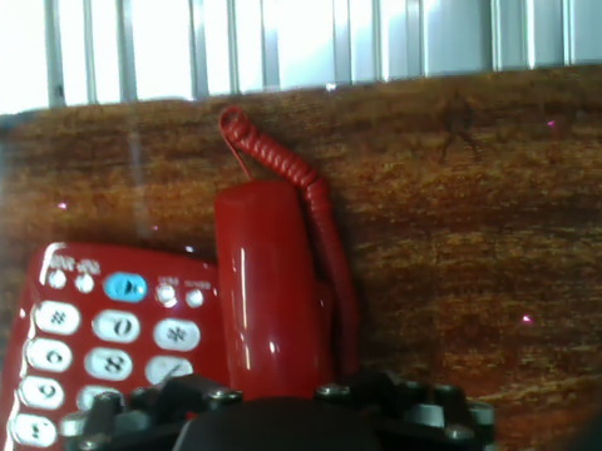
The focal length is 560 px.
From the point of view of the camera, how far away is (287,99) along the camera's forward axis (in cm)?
31.3

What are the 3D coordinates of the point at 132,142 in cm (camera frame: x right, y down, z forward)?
(-9.4, -4.6, 31.2)

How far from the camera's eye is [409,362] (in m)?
0.32

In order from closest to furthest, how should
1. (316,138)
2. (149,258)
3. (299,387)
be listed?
(299,387)
(149,258)
(316,138)

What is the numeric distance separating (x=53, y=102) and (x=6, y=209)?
66 millimetres

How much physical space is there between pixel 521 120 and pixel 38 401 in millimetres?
290

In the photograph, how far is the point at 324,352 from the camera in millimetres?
283

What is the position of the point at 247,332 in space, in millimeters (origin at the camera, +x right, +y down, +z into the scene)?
(-25, 51, 270)

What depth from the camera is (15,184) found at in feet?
1.03

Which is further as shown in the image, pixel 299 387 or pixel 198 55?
pixel 198 55

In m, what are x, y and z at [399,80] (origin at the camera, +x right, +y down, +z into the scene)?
(0.054, -0.080, 0.312)

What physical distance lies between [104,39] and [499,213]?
23.9 centimetres

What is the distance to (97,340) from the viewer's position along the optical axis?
28.2 centimetres

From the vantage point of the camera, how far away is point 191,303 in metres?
0.29

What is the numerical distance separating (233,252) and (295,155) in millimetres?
67

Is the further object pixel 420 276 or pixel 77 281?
pixel 420 276

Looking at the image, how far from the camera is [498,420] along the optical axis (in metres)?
0.32

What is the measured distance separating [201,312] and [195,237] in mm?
47

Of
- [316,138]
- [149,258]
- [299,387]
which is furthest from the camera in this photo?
[316,138]

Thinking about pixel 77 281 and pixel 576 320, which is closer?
pixel 77 281

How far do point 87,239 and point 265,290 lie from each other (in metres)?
0.11

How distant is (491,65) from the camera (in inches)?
12.31

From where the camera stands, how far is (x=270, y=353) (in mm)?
267
